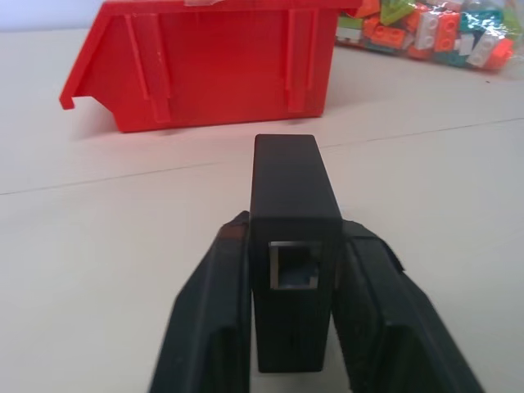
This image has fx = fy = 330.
The black box near [293, 238] is approximately 2.1 centimeters in width.
Relative to the camera, the black box near [293, 238] sits at a depth of 7.2 centimeters.
The real-world length of the black box near [293, 238] comes to approximately 7.1 centimeters.
